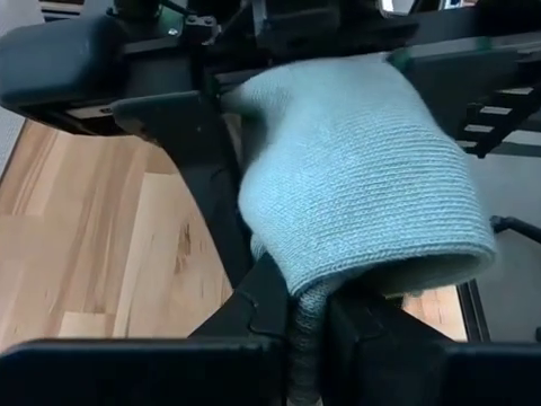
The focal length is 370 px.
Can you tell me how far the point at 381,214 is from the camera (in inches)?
2.96

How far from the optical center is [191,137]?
0.11 m

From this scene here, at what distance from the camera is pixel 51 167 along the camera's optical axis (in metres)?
0.37

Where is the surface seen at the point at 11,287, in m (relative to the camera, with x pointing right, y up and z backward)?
(-0.230, -0.075, -0.315)

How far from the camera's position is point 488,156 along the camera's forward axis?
63.10 inches

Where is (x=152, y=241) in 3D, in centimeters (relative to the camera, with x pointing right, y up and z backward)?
(-11.4, -3.8, -34.9)

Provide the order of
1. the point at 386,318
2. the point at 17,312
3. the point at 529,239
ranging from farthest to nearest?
the point at 529,239 → the point at 17,312 → the point at 386,318

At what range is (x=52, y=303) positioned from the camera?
312 mm

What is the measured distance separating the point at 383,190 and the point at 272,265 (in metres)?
0.03

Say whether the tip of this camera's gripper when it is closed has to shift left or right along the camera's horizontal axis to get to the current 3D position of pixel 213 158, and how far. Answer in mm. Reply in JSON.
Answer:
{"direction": "left", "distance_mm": 26}

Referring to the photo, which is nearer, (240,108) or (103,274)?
(240,108)

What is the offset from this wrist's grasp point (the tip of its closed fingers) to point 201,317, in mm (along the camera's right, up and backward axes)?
(-69, -81, -212)

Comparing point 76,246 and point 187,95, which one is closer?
point 187,95

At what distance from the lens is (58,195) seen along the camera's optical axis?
360 millimetres

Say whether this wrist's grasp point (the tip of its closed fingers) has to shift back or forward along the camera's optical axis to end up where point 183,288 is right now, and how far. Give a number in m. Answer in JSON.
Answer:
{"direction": "forward", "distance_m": 0.222}

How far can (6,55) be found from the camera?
110 mm

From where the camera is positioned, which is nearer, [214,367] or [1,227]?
[214,367]

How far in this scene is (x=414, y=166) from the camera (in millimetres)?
79

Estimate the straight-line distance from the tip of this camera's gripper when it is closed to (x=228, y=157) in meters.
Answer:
0.04

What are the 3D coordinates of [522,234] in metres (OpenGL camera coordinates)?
(0.947, -0.117, -1.383)

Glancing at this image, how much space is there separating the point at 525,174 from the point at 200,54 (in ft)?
6.01

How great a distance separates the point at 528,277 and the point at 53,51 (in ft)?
5.32

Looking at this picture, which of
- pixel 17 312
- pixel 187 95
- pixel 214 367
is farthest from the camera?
pixel 17 312

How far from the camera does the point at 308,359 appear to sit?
0.251ft

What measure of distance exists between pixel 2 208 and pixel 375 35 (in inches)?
14.90

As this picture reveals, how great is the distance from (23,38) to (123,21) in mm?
407

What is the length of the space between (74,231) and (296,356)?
0.33 meters
